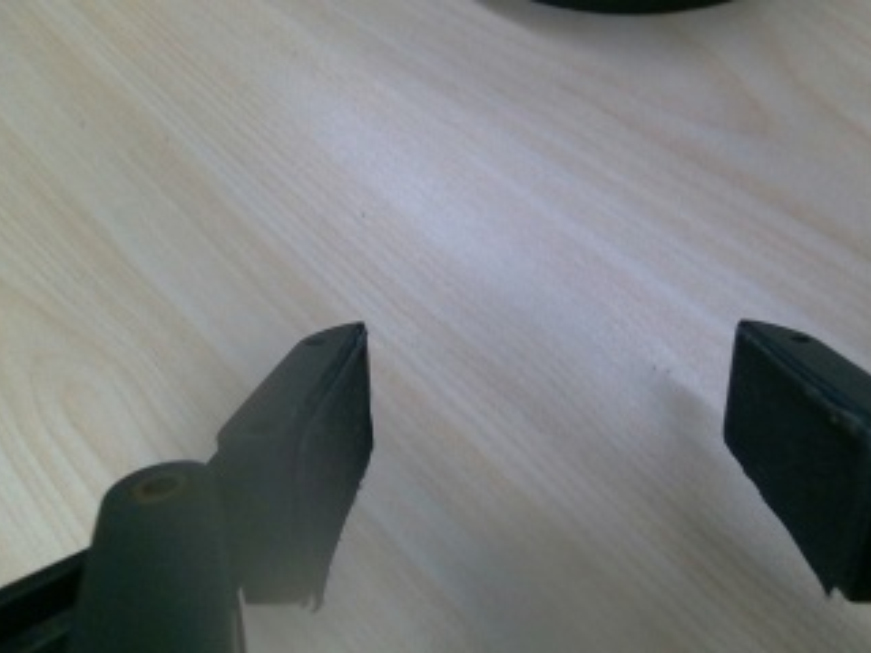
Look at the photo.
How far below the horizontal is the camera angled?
70°
